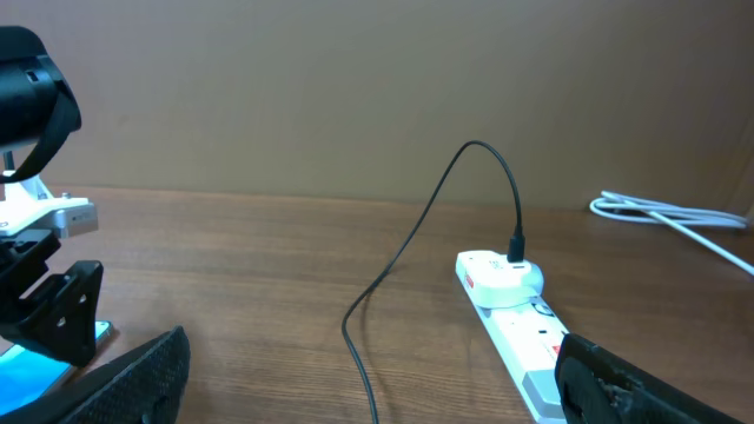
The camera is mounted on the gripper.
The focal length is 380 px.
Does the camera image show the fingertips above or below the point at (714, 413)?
The fingertips appear above the point at (714, 413) in the camera image.

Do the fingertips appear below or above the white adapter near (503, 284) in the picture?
The fingertips appear below the white adapter near (503, 284) in the picture.

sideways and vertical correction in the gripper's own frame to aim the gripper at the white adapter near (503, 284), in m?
It's 0.117 metres to the right and 0.134 metres down in the gripper's frame.

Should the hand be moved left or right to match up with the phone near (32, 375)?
Looks like left.

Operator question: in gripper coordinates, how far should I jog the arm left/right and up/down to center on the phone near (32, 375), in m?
To line the gripper up with the phone near (32, 375) in its own frame, it should move 0.271 metres to the left and 0.172 metres down.

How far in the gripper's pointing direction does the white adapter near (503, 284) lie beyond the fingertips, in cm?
Still 21.8 centimetres.

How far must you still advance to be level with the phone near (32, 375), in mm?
Something like 146 millimetres.

